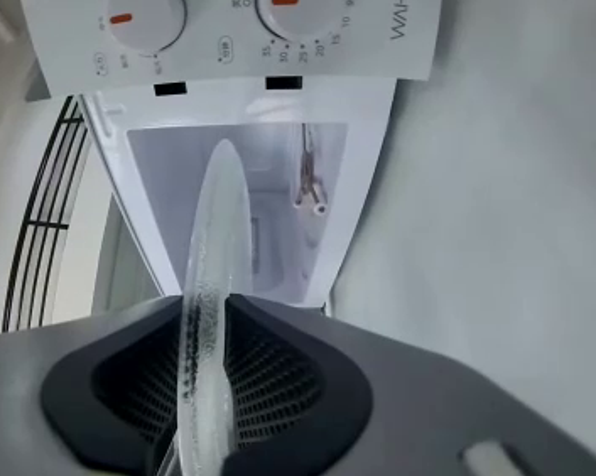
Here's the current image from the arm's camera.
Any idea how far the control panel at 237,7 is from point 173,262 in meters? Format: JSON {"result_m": 0.273}
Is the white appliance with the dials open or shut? It's open.
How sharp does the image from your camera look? It is rather soft and slightly blurry, though the larger shapes are still clear.
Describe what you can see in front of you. My gripper's dark, ribbed fingers are holding a thin, translucent object that looks like a glass plate seen edge-on. Beyond it is a white appliance that looks like a microwave, with its empty-looking interior in view and a panel with two dials beside it. A black wire rack or grille is on the left, and a plain pale grey surface fills the right.
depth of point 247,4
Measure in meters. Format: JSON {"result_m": 0.086}
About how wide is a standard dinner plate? A standard dinner plate is usually about 25 to 28 centimetres across.
